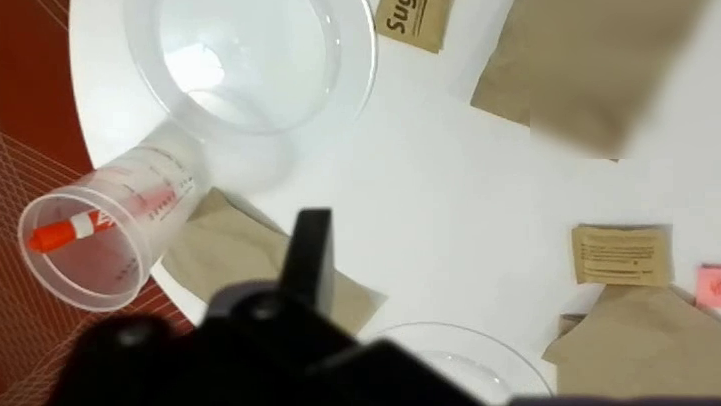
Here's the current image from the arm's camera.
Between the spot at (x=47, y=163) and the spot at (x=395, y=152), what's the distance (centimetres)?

61.1

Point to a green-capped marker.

Green-capped marker not found.

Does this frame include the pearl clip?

No.

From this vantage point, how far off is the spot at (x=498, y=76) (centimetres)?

47.7

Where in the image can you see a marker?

(x=85, y=225)

